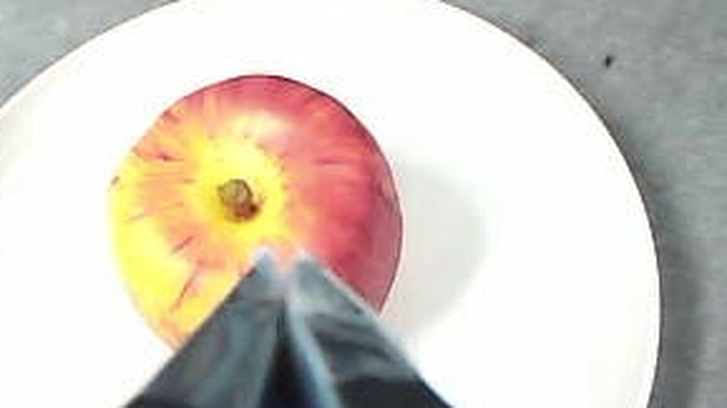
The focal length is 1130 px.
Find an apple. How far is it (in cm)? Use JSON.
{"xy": [255, 162], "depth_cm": 26.4}
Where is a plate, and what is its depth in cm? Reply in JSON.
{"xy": [8, 341], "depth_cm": 31.4}
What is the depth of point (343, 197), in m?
0.25
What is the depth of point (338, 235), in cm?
25.2
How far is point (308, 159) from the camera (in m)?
0.26
